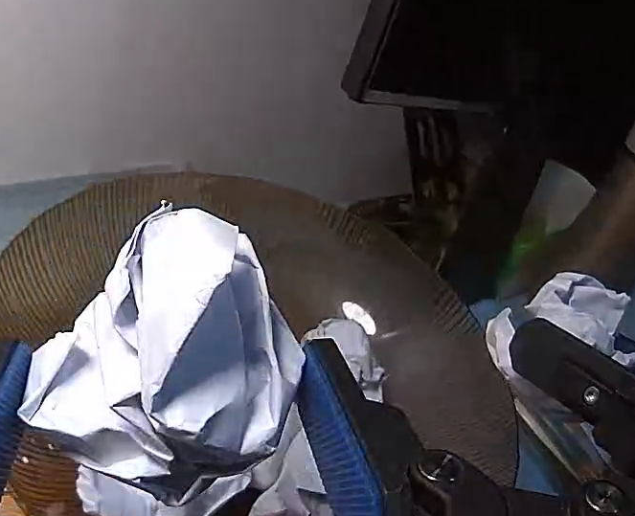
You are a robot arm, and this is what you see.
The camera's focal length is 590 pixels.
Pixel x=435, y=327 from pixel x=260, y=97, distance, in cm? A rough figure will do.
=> Somewhere around 20 cm.
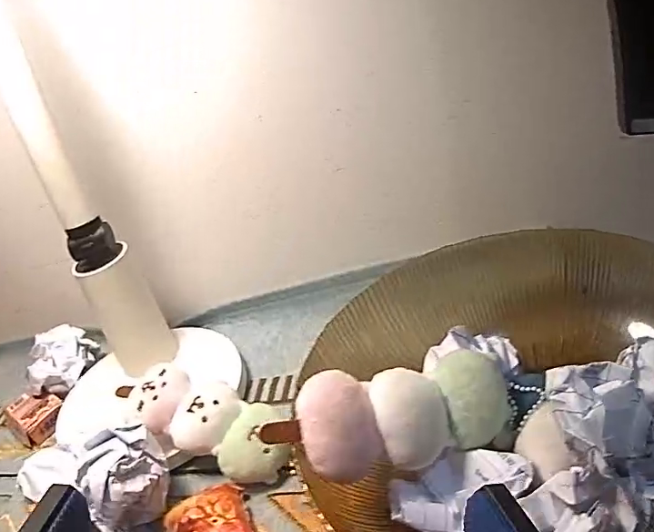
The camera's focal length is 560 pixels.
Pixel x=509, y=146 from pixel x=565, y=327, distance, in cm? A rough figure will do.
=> Somewhere around 13 cm.
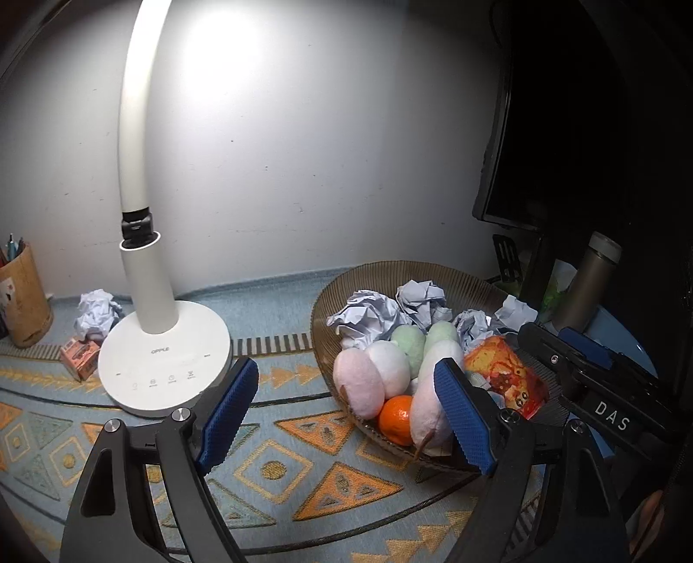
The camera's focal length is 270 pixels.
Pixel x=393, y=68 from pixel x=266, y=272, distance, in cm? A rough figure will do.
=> Somewhere around 31 cm.
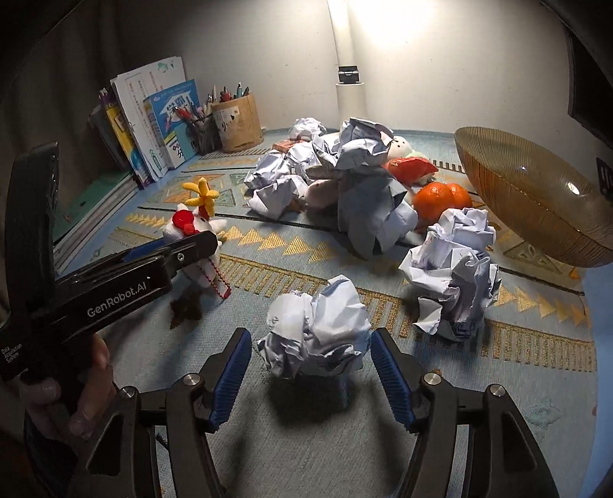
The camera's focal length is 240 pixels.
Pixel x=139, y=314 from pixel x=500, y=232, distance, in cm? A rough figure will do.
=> Somewhere around 39 cm.
